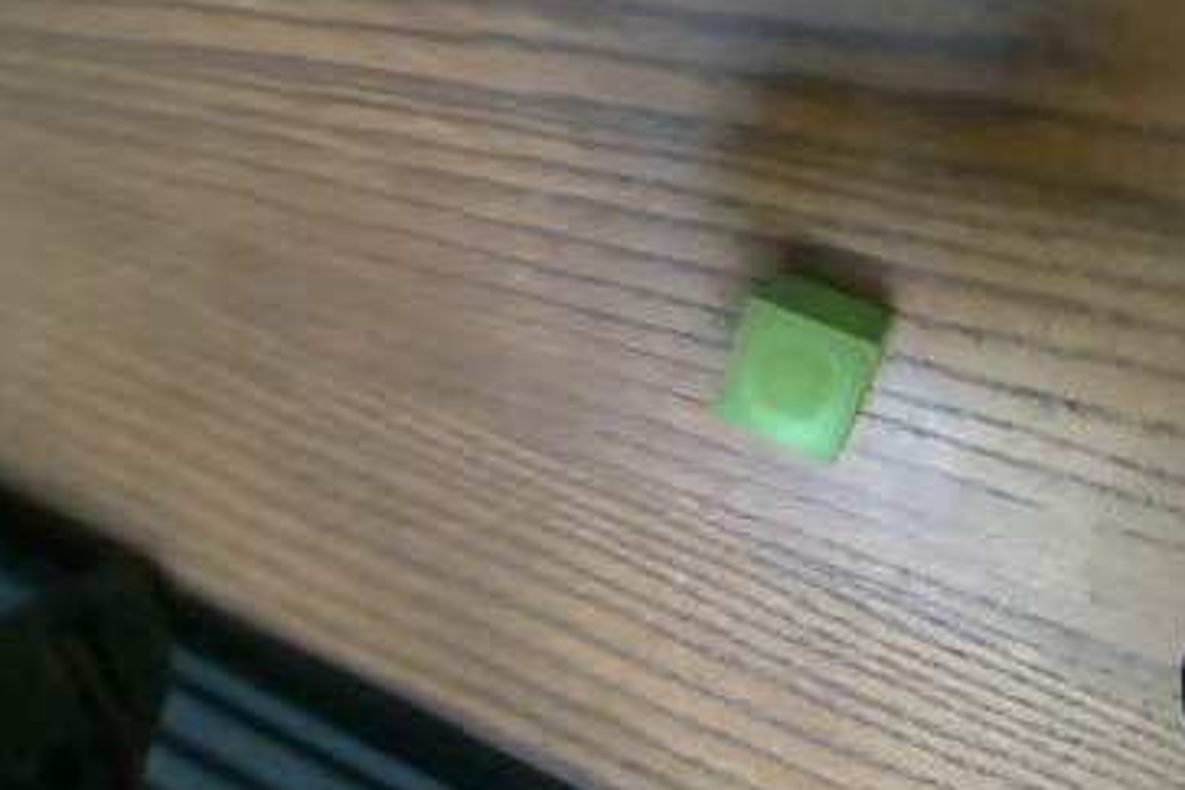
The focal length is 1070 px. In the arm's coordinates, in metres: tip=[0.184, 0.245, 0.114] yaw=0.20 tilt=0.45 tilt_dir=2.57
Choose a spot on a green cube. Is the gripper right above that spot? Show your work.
Green cube: pixel (801, 370)
Spot straight below the gripper: (864, 374)
Gap right in the image ≈ -0.011 m
Gap up in the image ≈ 0.000 m
Image right, in the arm's axes = (cos(yaw), sin(yaw)) = (cos(0.20), sin(0.20)) = (0.980, 0.199)
Image up, in the arm's axes = (-sin(yaw), cos(yaw)) = (-0.199, 0.980)
Move = gap right * image right + gap up * image up = -0.011 * (0.980, 0.199) + 0.000 * (-0.199, 0.980) = (-0.011, -0.002) m
Goal = tip + move = (0.184, 0.245) + (-0.011, -0.002) = (0.173, 0.243) m
Distance to move = sqrt((-0.011)^2 + (-0.002)^2) = 0.011 m
Lined up (within 0.02 m)? 0.011 < 0.02, so yes
